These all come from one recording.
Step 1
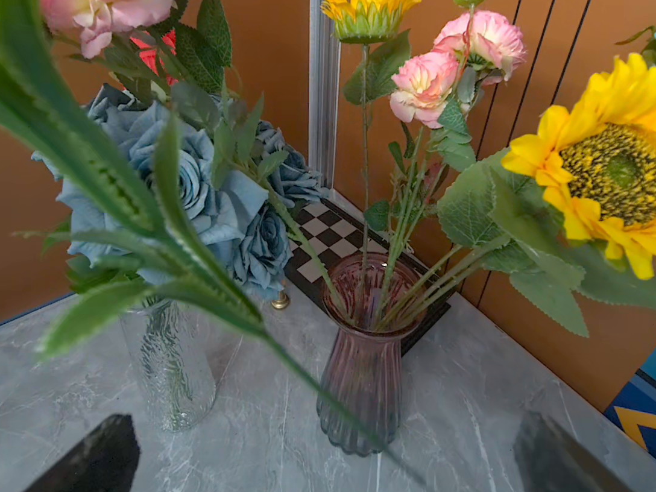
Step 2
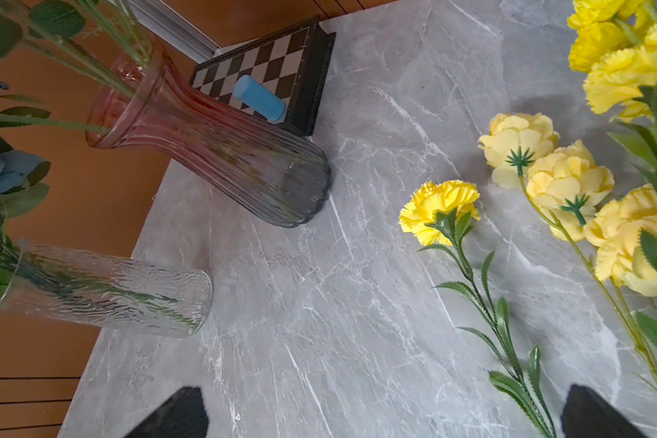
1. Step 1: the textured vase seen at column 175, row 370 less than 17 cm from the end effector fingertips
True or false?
false
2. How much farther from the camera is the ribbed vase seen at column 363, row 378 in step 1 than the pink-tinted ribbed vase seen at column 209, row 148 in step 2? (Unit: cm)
6.5
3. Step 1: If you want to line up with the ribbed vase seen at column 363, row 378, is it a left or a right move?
right
